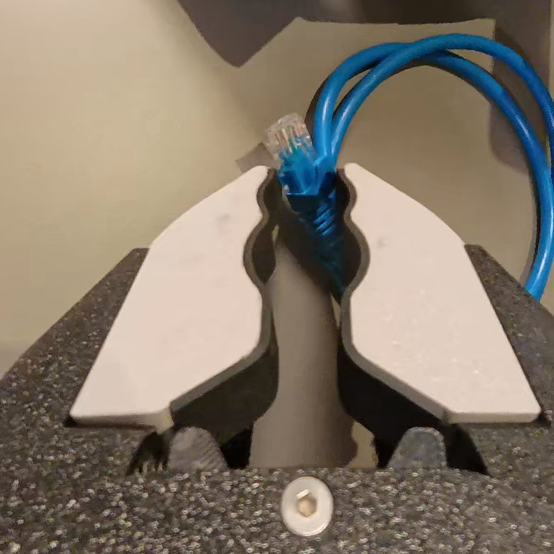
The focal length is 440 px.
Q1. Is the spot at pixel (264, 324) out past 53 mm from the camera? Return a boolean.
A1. true

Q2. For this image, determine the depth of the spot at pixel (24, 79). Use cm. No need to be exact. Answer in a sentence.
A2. From the viewpoint of this photo, the spot at pixel (24, 79) is 12 cm away.

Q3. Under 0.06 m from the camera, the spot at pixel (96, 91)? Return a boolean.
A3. false

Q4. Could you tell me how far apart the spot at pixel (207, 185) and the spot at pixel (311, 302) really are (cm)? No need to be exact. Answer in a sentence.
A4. The distance from the spot at pixel (207, 185) to the spot at pixel (311, 302) is 5 cm.

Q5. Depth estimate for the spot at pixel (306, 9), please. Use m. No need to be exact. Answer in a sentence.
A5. In this image, the depth of the spot at pixel (306, 9) is roughly 0.15 m.

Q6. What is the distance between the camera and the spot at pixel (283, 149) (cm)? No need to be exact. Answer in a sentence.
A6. Measured from the camera, the spot at pixel (283, 149) is 12 cm away.

